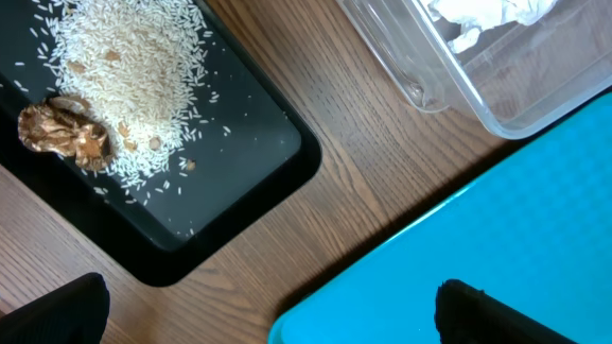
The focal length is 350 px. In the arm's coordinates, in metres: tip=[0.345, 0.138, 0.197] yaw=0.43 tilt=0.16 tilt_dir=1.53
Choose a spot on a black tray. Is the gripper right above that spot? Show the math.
Black tray: at (257, 164)
Where the gripper would land: (256, 136)
Error right in the picture ≈ 0.000 m
Error up in the picture ≈ -0.024 m
Picture right, in the arm's axes = (cos(yaw), sin(yaw)) = (cos(0.43), sin(0.43)) = (0.909, 0.417)
Picture up, in the arm's axes = (-sin(yaw), cos(yaw)) = (-0.417, 0.909)
Move = error right × picture right + error up × picture up = 0.000 × (0.909, 0.417) + (-0.024) × (-0.417, 0.909) = (0.010, -0.022) m
Goal = tip + move = (0.345, 0.138) + (0.010, -0.022) = (0.355, 0.116) m
Length of the move = √(0.010² + (-0.022)²) = 0.024 m
Lined up (within 0.02 m)? 0.024 ≥ 0.02, so no
